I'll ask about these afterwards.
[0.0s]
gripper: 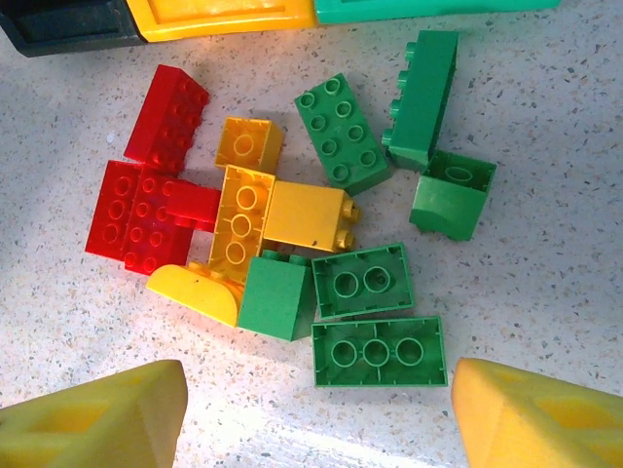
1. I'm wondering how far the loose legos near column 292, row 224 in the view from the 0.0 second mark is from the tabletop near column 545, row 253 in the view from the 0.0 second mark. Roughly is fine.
approx. 127 millimetres
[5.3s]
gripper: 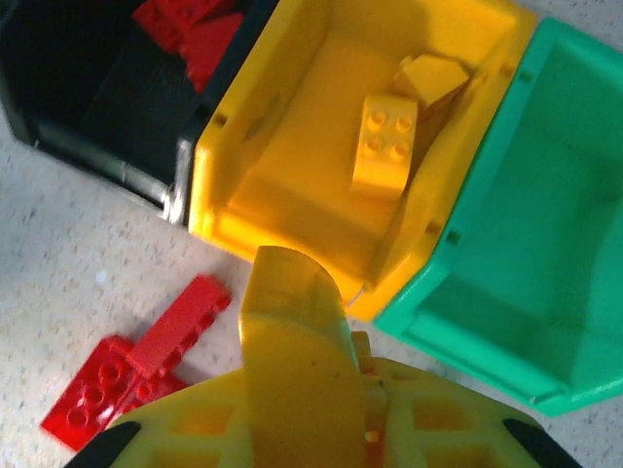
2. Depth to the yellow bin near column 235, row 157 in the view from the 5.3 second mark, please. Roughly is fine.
approx. 207 millimetres
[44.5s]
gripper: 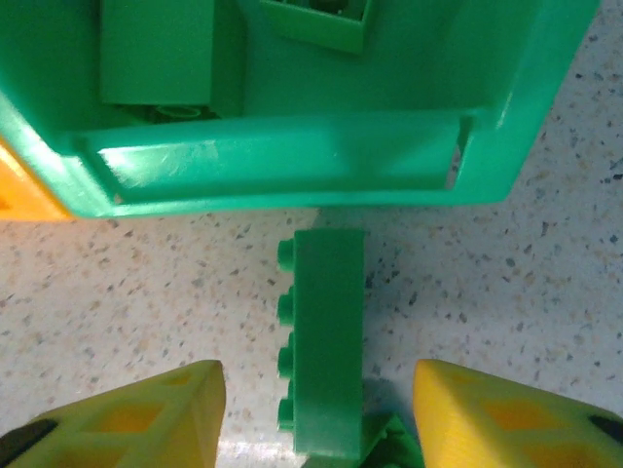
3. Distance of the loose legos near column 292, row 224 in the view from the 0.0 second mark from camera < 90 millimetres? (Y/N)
N
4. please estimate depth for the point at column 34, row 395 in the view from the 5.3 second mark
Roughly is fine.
approx. 246 millimetres
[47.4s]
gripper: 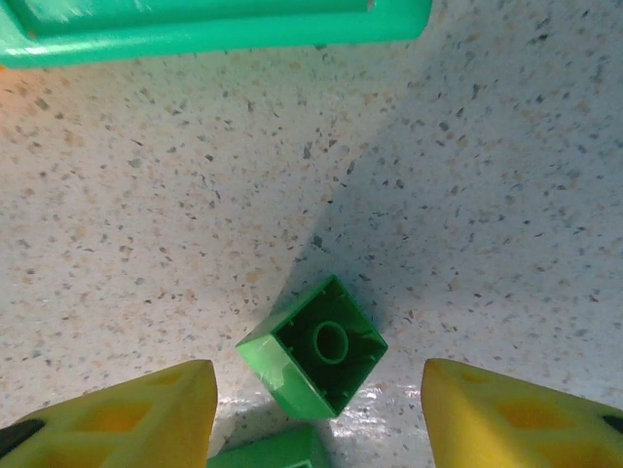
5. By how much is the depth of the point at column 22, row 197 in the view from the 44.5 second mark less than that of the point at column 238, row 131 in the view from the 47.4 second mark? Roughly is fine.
30 millimetres
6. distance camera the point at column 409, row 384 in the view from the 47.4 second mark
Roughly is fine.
approx. 139 millimetres
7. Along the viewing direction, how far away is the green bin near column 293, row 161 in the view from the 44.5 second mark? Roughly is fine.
approx. 95 millimetres
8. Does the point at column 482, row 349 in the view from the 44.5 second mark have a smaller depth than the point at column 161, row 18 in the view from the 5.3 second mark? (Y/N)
Y
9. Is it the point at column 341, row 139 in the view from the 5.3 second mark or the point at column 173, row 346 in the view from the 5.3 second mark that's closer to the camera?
the point at column 173, row 346 in the view from the 5.3 second mark
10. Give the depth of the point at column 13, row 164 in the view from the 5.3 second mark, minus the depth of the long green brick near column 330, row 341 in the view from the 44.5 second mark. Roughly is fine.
153 millimetres
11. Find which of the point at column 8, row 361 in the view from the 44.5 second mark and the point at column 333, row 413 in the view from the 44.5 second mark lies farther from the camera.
the point at column 8, row 361 in the view from the 44.5 second mark
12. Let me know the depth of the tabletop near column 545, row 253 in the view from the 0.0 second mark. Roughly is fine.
approx. 187 millimetres
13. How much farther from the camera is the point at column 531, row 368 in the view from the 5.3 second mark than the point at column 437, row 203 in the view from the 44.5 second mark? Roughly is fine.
109 millimetres
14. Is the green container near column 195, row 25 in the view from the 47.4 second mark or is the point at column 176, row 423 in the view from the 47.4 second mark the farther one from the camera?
the green container near column 195, row 25 in the view from the 47.4 second mark
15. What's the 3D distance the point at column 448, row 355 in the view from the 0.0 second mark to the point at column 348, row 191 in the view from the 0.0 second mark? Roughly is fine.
approx. 101 millimetres
